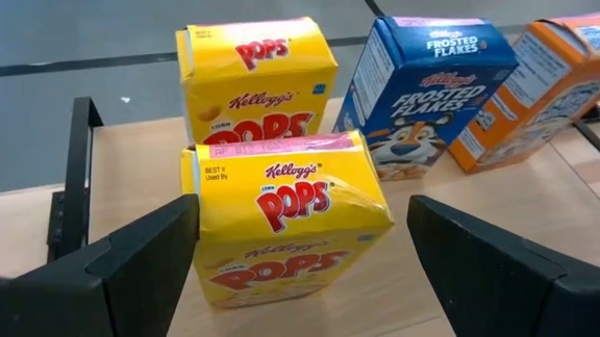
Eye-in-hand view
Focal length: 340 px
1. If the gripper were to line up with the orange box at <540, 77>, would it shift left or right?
Right
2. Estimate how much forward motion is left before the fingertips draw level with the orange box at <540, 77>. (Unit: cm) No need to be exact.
11 centimetres
